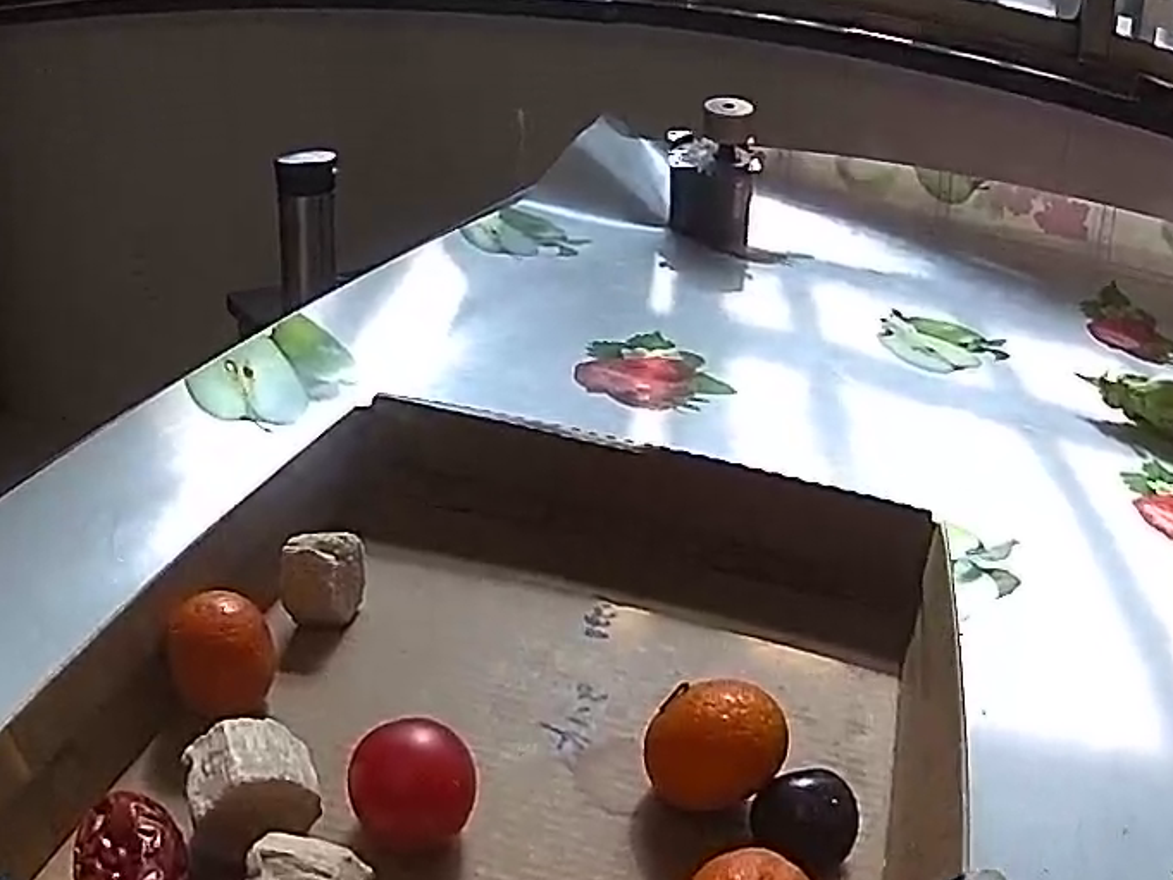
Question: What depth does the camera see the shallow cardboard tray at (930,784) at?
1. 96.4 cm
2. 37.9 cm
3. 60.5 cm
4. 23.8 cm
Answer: 4

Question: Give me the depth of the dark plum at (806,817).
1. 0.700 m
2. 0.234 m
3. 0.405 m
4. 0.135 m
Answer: 2

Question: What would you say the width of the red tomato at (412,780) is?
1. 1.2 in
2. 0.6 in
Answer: 1

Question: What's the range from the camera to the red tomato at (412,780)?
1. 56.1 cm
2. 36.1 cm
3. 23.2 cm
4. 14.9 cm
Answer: 3

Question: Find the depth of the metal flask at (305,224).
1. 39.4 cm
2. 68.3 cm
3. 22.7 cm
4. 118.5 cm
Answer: 4

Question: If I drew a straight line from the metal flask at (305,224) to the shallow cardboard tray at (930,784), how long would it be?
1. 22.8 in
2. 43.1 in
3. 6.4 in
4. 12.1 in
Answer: 2

